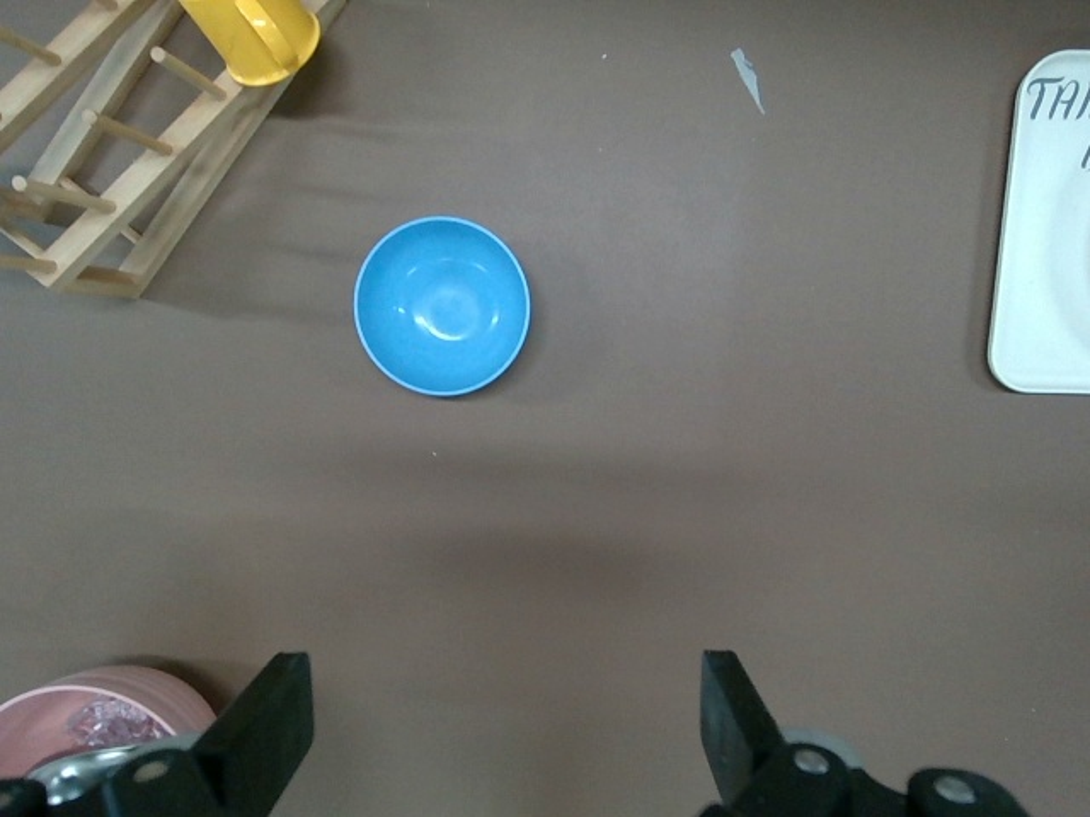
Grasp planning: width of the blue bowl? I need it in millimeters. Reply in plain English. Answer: Best guess: 136 mm.
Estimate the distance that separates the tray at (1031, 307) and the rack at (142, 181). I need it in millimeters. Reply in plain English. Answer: Approximately 700 mm.
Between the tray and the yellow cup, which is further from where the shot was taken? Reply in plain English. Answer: The tray.
